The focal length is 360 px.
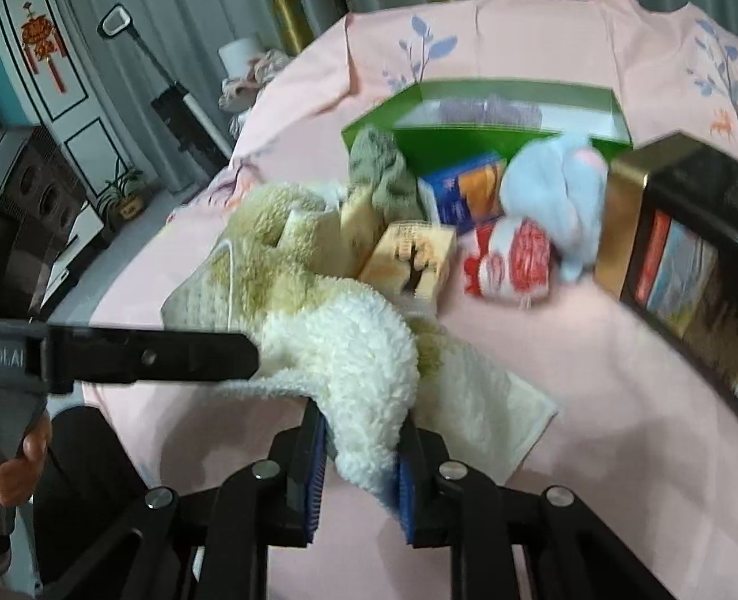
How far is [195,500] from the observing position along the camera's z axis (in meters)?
0.064

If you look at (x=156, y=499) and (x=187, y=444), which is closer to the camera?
(x=156, y=499)

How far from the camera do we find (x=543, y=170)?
192 millimetres

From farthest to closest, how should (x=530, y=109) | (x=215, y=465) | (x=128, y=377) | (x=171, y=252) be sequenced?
(x=171, y=252), (x=530, y=109), (x=215, y=465), (x=128, y=377)

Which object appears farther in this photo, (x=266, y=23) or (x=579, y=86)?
(x=266, y=23)

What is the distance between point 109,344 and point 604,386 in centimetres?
22.2

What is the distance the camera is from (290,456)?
3.16 inches

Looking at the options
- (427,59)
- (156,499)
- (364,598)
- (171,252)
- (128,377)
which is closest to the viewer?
(156,499)

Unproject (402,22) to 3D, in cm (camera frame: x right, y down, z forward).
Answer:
(7.2, -56.2, 55.2)

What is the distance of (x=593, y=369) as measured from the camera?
166mm

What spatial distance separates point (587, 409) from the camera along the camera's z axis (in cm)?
15.1

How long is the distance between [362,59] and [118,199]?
6.916ft

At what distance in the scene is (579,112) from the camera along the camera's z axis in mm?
346

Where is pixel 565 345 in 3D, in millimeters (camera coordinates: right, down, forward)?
(115, 25, 183)

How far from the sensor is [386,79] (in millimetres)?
631

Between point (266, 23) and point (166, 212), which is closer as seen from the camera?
point (266, 23)

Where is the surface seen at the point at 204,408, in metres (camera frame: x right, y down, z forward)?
(-0.112, 0.073, 0.214)

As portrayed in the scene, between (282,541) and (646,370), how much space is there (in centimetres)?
20.0

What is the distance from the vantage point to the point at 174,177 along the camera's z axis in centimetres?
190.6

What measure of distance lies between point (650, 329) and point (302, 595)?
0.804 feet

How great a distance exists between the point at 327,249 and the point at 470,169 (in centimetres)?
14.9

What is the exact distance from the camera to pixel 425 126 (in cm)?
28.2
